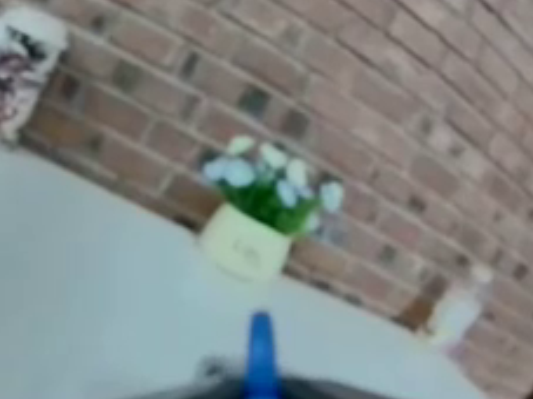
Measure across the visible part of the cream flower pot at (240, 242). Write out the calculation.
Actual size ≈ 12.0 cm
Edges: (205, 225), (282, 266)
Size in the image = √((282 − 205)² + (266 − 225)²) = 87 px
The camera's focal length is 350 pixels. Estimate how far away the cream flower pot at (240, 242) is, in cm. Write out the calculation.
Distance from the camera = focal length × actual size ÷ size in the image = 350 × 12.0 ÷ 87 = 48.3 cm
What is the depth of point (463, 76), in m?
0.560
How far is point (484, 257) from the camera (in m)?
0.670
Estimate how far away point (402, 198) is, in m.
0.607
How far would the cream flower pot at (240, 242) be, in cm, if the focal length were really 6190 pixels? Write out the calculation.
Distance from the camera = focal length × actual size ÷ size in the image = 6190 × 12.0 ÷ 87 = 853.8 cm
